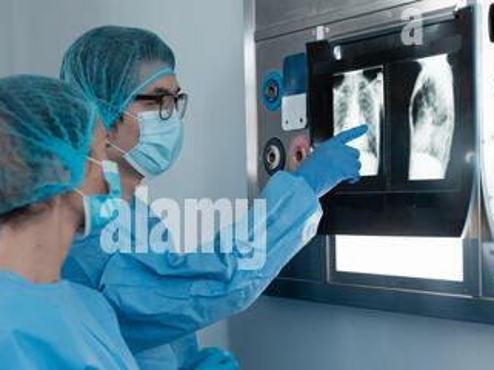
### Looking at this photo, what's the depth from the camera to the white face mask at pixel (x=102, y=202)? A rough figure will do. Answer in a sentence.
Relative to the camera, the white face mask at pixel (x=102, y=202) sits at a depth of 1.8 m.

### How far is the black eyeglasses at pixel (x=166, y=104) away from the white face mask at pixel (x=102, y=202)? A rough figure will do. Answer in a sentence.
The distance separating the black eyeglasses at pixel (x=166, y=104) and the white face mask at pixel (x=102, y=202) is roughly 0.5 m.

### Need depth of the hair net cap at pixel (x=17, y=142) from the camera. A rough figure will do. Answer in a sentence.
Relative to the camera, the hair net cap at pixel (x=17, y=142) sits at a depth of 1.7 m.

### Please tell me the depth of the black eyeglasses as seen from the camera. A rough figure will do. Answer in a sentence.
Relative to the camera, the black eyeglasses sit at a depth of 2.2 m.

